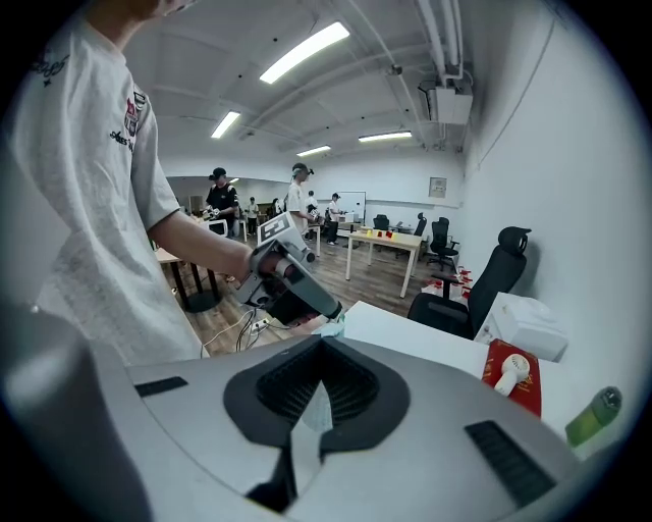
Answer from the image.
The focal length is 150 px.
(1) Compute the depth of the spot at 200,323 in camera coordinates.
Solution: Approximately 141.3cm
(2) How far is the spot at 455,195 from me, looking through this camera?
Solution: Approximately 344.3cm
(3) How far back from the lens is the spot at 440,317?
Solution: Approximately 92.7cm
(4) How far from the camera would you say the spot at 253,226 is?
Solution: Approximately 545.0cm
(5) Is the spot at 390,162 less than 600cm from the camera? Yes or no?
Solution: Yes
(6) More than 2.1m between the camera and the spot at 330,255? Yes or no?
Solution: Yes
